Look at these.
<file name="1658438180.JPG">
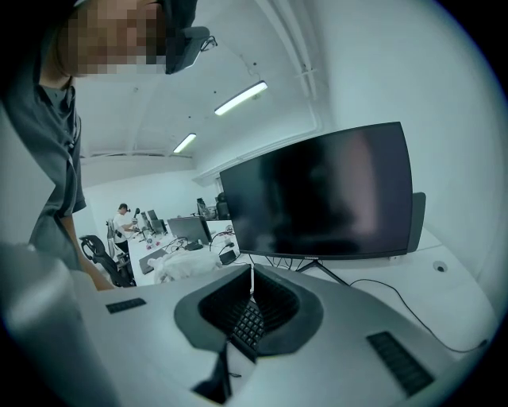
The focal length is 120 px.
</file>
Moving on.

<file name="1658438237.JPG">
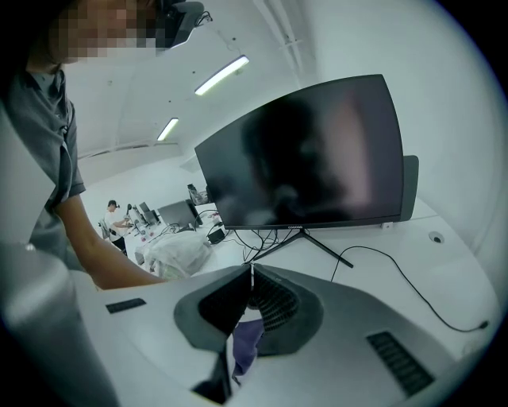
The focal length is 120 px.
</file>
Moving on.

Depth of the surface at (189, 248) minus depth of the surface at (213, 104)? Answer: Approx. -2.13 m.
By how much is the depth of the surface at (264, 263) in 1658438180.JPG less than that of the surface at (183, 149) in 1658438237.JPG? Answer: 3.28 m.
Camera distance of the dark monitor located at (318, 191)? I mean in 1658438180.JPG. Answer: Approx. 0.30 m.
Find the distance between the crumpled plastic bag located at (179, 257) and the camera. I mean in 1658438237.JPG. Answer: Approx. 0.41 m.
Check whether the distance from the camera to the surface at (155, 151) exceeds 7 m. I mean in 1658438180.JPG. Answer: No.
